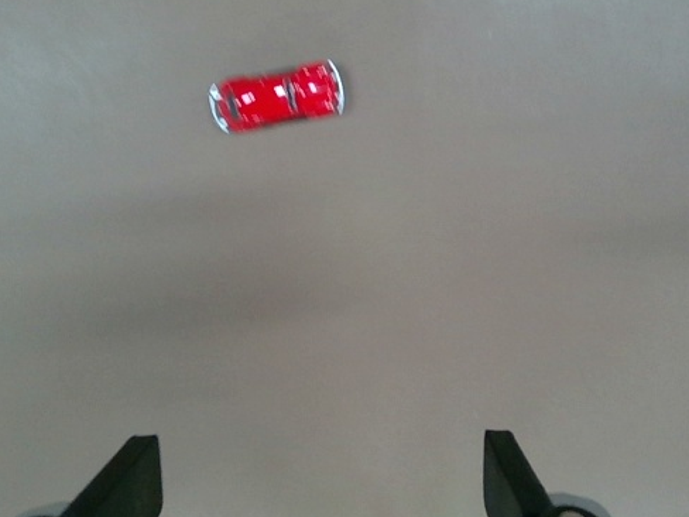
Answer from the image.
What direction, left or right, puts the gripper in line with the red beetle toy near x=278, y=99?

left

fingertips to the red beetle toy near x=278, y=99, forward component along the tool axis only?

32.6 cm

